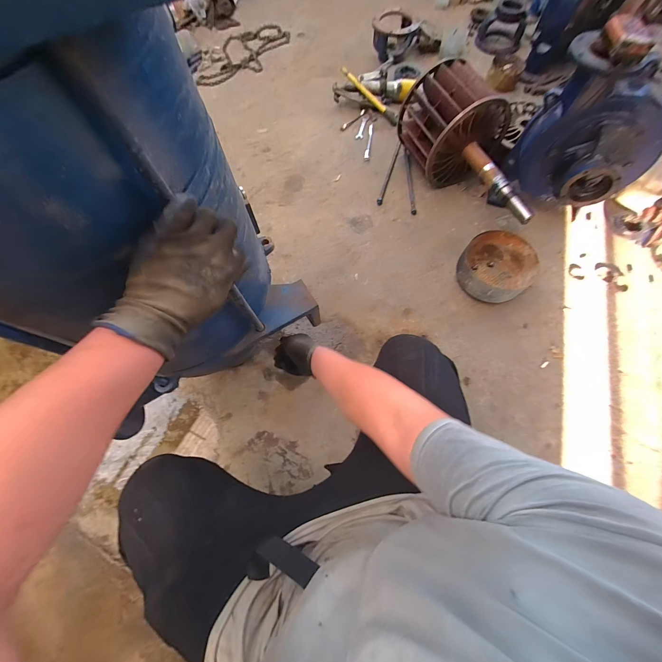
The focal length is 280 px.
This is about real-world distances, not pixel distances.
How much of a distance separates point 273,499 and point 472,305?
0.932 m

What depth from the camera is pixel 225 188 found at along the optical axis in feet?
1.310

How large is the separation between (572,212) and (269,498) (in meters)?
1.514

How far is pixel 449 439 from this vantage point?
0.325 m

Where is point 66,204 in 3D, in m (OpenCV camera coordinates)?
(-0.220, -0.105, 0.233)

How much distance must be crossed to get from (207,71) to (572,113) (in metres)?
1.785

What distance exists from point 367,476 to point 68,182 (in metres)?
0.582

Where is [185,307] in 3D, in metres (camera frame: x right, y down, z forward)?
(-0.154, -0.025, 0.295)

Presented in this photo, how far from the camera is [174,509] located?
0.467 m

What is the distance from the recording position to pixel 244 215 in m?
0.485

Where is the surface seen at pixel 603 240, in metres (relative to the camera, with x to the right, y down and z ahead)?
(1.163, -0.386, 1.191)

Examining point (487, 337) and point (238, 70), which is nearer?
point (487, 337)

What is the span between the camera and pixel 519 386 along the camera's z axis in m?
0.970

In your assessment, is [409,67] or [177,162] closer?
[177,162]

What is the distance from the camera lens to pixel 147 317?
0.276m

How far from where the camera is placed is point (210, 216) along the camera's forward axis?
0.300 m

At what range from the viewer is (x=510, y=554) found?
20.9cm

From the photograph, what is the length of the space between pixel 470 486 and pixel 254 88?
6.749 feet

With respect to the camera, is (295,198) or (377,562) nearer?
(377,562)

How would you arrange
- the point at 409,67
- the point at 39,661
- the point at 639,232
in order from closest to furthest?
the point at 39,661 → the point at 639,232 → the point at 409,67

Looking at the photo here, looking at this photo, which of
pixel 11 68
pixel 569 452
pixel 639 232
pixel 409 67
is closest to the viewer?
pixel 11 68

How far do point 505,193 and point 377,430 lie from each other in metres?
1.027

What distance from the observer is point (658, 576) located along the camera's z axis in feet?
0.536
